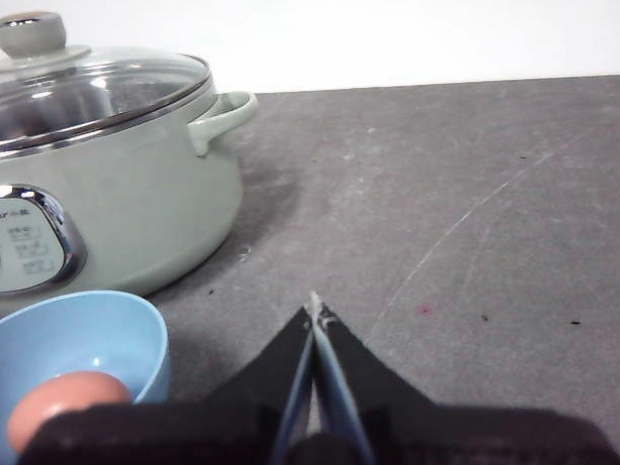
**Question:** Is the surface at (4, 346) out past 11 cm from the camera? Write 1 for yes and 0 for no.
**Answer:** 1

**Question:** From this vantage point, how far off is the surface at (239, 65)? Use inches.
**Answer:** 30.9 in from the camera.

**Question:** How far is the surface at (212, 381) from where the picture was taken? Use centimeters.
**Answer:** Depth: 27.7 cm.

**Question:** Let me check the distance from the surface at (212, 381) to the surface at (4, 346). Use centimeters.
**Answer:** Best guess: 11.6 cm.

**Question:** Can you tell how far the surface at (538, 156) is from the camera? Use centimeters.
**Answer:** Around 47.2 cm.

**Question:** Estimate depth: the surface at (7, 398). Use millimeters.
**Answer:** Approximately 254 mm.

